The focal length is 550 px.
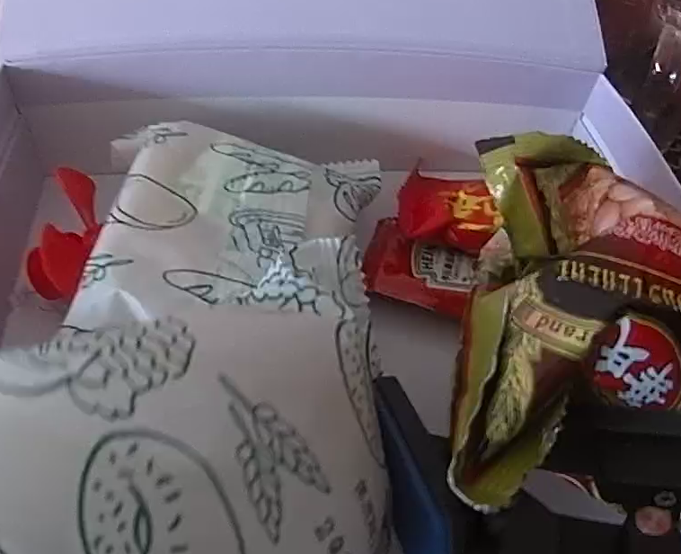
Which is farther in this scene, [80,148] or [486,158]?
[80,148]

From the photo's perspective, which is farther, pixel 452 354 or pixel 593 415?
pixel 452 354

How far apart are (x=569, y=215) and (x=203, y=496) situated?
3.79 inches

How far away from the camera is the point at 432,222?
0.17m

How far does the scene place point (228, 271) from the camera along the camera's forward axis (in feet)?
0.41

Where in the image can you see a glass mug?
(654,18)

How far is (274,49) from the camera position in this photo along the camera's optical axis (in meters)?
0.16

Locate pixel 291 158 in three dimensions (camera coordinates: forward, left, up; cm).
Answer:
(16.5, 1.5, 3.6)

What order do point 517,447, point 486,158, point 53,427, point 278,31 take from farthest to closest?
point 278,31 > point 486,158 > point 517,447 > point 53,427

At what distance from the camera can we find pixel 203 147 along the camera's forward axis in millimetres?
154

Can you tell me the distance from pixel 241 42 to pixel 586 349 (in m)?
0.13

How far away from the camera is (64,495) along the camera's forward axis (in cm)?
5.4

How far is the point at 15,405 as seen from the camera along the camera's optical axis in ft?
0.18

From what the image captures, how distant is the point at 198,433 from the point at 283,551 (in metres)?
0.02

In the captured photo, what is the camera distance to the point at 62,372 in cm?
6.0

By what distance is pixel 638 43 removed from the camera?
0.25 meters

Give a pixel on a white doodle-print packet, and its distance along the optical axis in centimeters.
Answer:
(241, 216), 14.1 centimeters

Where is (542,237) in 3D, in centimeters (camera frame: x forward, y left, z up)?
(11.7, -4.5, 0.8)

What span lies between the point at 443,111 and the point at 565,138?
78mm
